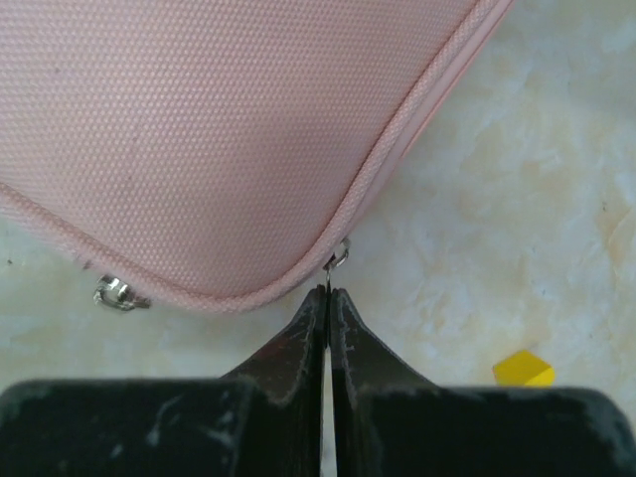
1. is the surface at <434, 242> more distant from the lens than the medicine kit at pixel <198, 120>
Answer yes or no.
Yes.
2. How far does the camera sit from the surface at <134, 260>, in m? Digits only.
0.108
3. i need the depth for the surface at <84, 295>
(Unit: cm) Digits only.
19.8
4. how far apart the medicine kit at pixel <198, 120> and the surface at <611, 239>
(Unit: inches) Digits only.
10.6
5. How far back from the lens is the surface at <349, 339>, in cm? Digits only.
9.8
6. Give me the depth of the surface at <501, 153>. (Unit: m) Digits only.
0.232
